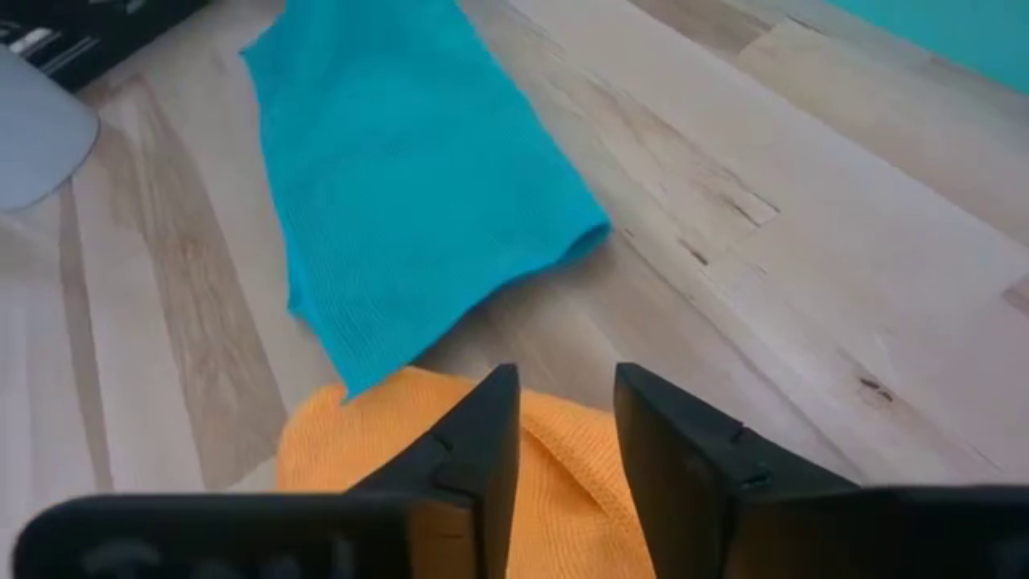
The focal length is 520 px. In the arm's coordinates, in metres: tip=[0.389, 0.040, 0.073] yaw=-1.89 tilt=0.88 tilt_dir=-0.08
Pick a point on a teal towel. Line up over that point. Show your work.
Teal towel: at (434, 200)
Going straight down, the gripper lands at: (617, 456)
Gap right in the picture: about -0.077 m
Gap up in the picture: about 0.123 m
Picture right, in the arm's axes = (cos(yaw), sin(yaw)) = (cos(-1.89), sin(-1.89)) = (-0.314, -0.949)
Picture up, in the arm's axes = (-sin(yaw), cos(yaw)) = (0.949, -0.314)
Move = gap right * picture right + gap up * picture up = -0.077 * (-0.314, -0.949) + 0.123 * (0.949, -0.314) = (0.141, 0.034) m
Target = tip + move = (0.389, 0.040) + (0.141, 0.034) = (0.530, 0.074) m
Length of the move = sqrt(0.141^2 + 0.034^2) = 0.145 m
Lined up to begin with (within 0.02 m)? 0.145 >= 0.02, so no
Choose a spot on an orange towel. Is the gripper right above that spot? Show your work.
Orange towel: at (576, 536)
Going straight down, the gripper lands at: (617, 456)
Gap right in the picture: about -0.014 m
Gap up in the picture: about -0.026 m
Picture right, in the arm's axes = (cos(yaw), sin(yaw)) = (cos(-1.89), sin(-1.89)) = (-0.314, -0.949)
Picture up, in the arm's axes = (-sin(yaw), cos(yaw)) = (0.949, -0.314)
Move = gap right * picture right + gap up * picture up = -0.014 * (-0.314, -0.949) + (-0.026) * (0.949, -0.314) = (-0.020, 0.021) m
Target = tip + move = (0.389, 0.040) + (-0.020, 0.021) = (0.369, 0.061) m
Length of the move = sqrt((-0.020)^2 + 0.021^2) = 0.029 m
Lined up (within 0.02 m)? 0.029 >= 0.02, so no
